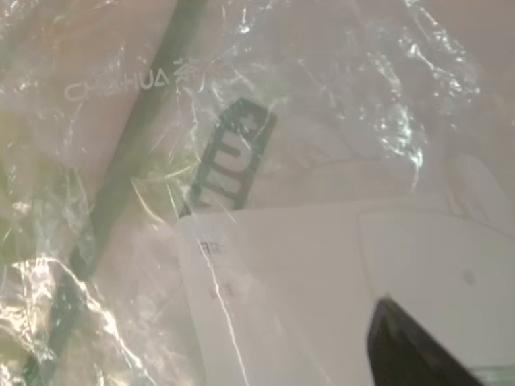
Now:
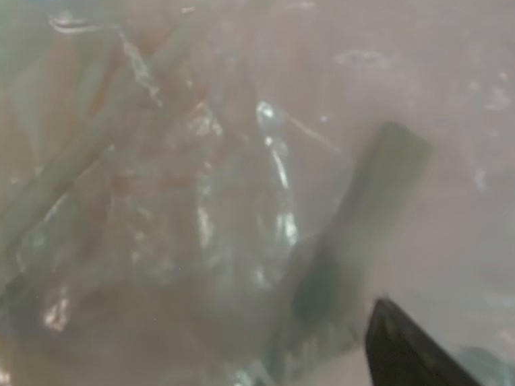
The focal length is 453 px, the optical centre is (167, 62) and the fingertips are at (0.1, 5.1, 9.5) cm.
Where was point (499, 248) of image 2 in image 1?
[243, 44]
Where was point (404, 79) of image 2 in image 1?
out of view
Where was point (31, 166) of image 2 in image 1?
[5, 19]
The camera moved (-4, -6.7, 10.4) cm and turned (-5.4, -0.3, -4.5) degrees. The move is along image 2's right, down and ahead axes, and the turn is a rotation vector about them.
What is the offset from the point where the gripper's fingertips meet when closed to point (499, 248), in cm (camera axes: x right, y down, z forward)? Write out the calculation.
Match in image 1: (243, 44)
Lens distortion: small
With the camera's turn undone = (243, 44) rotated by (5.4, 0.3, 4.5) degrees = (249, 7)
Disparity in x = 249 - 499 = -250 px
Pixels from centre = 249 - 167 = 82 px
Depth = (focal length * move right - pixels from centre * move ahead) / disparity = (453 * (-4) - 82 * 10.4) / (-250) = (-1812 - 852.8) / (-250) = -2664.8 / (-250) = 10.7 cm
Right of the camera ≈ 7.9 cm
Down from the camera ≈ 4.1 cm
From the fingertips = (right, down, depth) - fingertips = (7.9, 4.1, 10.7) - (0.1, 5.1, 9.5) = (7.8, -1.0, 1.2) cm
Would closing now pinch that exact spot? no
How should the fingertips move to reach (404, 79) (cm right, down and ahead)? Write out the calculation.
Match in image 1: out of view, so can't triangulate
Estimated depth ≈ 10.8 cm
Right of the camera = (x - centre x) * depth / focal length = (404 - 167) * 10.8 / 453 = 5.7 cm
Down from the camera = (y - centre y) * depth / focal length = (79 - 62) * 10.8 / 453 = 0.4 cm
From the fingertips = (right, down, depth) - fingertips = (5.7, 0.4, 10.8) - (0.1, 5.1, 9.5) = (5.6, -4.7, 1.3) cm
Would closing now pinch that exact spot? no
